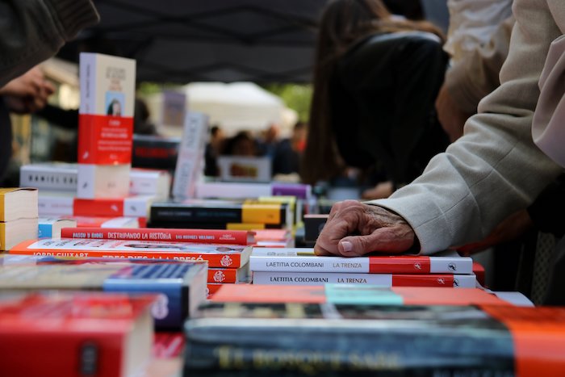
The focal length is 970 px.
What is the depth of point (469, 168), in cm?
98.4
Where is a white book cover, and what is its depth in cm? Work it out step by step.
Position in the image: (356, 264)
Opposite edges: (249, 261), (472, 265)
Apparent span = √((472 - 249)² + (265 - 261)²) = 223 px
Real span ≈ 20.8 cm
Depth = focal length × real span / apparent span = 970 × 20.8 / 223 = 90.5 cm
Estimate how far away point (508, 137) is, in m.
1.008
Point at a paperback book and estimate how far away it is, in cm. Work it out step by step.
Position in the image: (138, 250)
Opposite edges: (12, 248), (249, 253)
Apparent span = √((249 - 12)² + (253 - 248)²) = 237 px
Real span ≈ 22.6 cm
Depth = focal length × real span / apparent span = 970 × 22.6 / 237 = 92.5 cm
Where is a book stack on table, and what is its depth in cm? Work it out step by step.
Position in the image: (359, 269)
Opposite edges: (249, 265), (472, 272)
Apparent span = √((472 - 249)² + (272 - 265)²) = 223 px
Real span ≈ 20.8 cm
Depth = focal length × real span / apparent span = 970 × 20.8 / 223 = 90.5 cm
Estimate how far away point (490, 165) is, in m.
0.990
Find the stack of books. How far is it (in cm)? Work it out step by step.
Position in the image: (155, 246)
Opposite edges: (14, 246), (249, 253)
Apparent span = √((249 - 14)² + (253 - 246)²) = 235 px
Real span ≈ 23.0 cm
Depth = focal length × real span / apparent span = 970 × 23.0 / 235 = 94.9 cm
